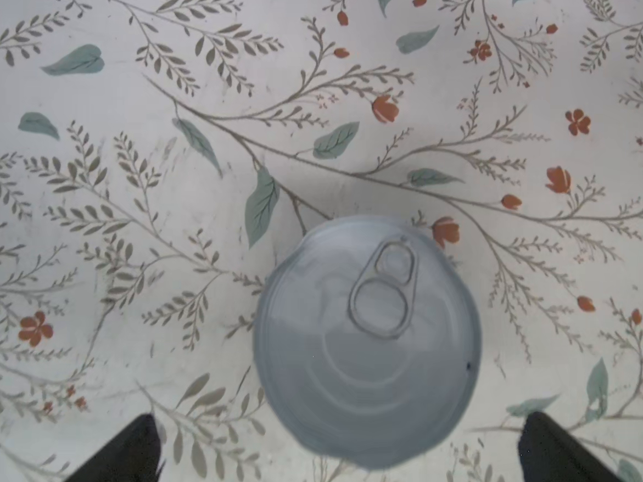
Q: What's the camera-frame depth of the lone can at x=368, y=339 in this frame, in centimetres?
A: Approx. 12.3 centimetres
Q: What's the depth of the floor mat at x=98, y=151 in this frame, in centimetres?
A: Approx. 19.8 centimetres
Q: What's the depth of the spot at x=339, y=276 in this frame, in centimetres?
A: Approx. 12.7 centimetres
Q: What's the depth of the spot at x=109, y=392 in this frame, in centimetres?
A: Approx. 17.4 centimetres
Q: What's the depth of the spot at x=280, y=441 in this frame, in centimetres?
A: Approx. 17.1 centimetres
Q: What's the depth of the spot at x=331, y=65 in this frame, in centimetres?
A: Approx. 21.4 centimetres
